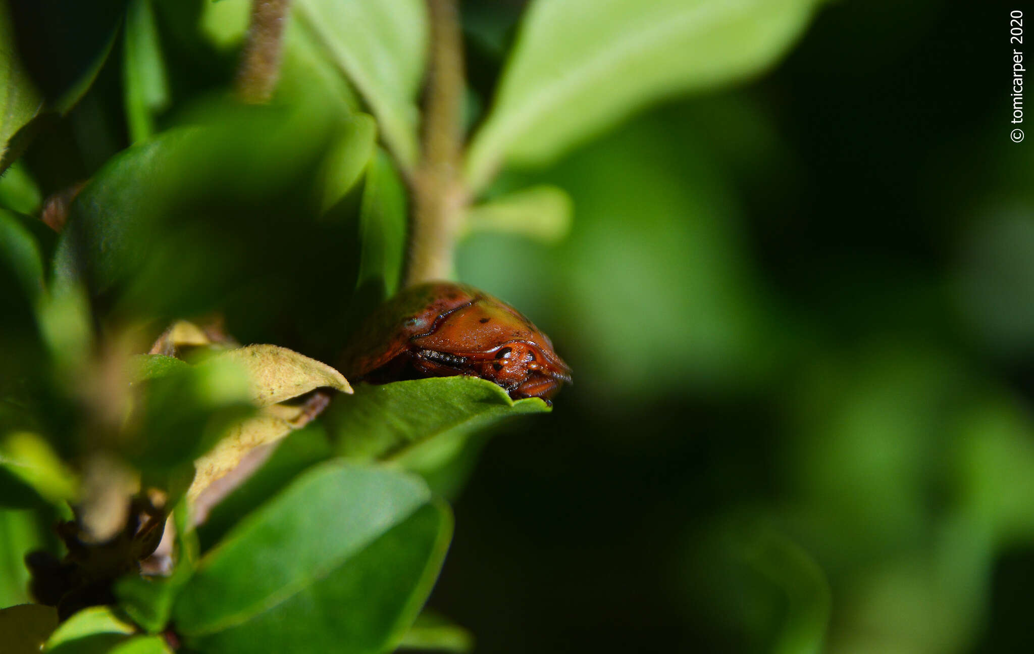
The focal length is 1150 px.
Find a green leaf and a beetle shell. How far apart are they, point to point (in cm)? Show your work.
Green leaf: at (214, 220), depth ~ 5.1 cm
Beetle shell: at (455, 342), depth ~ 5.8 cm
Gap across the image ~ 1.2 cm
Depth gap = 5.8 - 5.1 = 0.7 cm
Total distance = sqrt(gap across the image**2 + depth gap**2) = sqrt(1.2**2 + 0.7**2) = 1.4 cm
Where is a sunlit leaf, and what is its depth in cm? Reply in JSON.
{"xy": [418, 414], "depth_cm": 5.7}
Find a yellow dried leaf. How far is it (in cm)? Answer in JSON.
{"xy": [283, 372], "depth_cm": 5.2}
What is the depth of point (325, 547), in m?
0.056
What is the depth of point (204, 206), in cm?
5.1
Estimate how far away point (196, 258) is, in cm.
5.1
